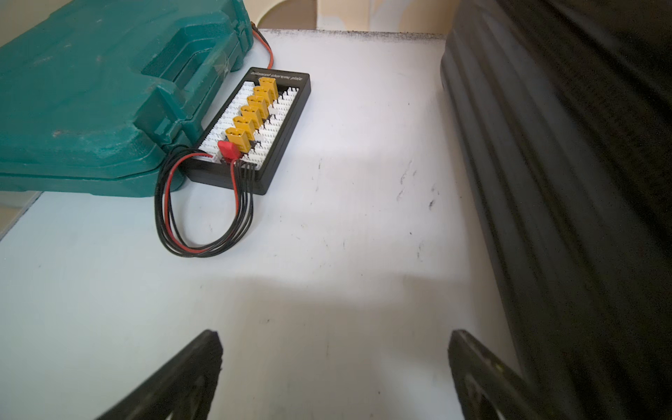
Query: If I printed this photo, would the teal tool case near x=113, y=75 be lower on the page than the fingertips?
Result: no
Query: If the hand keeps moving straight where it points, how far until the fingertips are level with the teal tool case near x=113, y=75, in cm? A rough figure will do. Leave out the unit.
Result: 14
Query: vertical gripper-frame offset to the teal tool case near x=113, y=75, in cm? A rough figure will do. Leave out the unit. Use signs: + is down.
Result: -9
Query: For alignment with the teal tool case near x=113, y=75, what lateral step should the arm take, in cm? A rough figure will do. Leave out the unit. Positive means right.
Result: -17
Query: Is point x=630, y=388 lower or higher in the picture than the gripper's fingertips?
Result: lower
